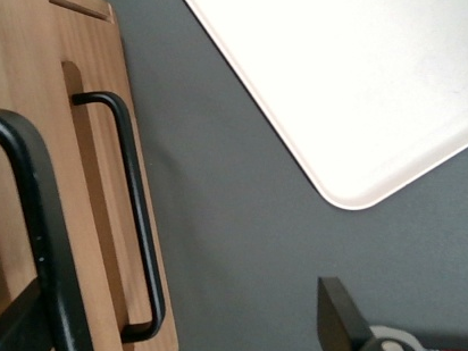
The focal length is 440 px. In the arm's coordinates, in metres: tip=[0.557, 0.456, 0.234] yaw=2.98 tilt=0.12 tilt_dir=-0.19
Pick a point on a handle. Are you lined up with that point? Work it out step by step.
Handle: at (134, 332)
Going straight down, the gripper lands at: (235, 156)
Error right in the image ≈ -0.060 m
Error up in the image ≈ -0.096 m
Image right, in the arm's axes = (cos(yaw), sin(yaw)) = (cos(2.98), sin(2.98)) = (-0.987, 0.161)
Image up, in the arm's axes = (-sin(yaw), cos(yaw)) = (-0.161, -0.987)
Move = error right × image right + error up × image up = -0.060 × (-0.987, 0.161) + (-0.096) × (-0.161, -0.987) = (0.075, 0.085) m
Goal = tip + move = (0.557, 0.456) + (0.075, 0.085) = (0.632, 0.541) m
Length of the move = √(0.075² + 0.085²) = 0.113 m
Lined up (within 0.02 m)? 0.113 ≥ 0.02, so no
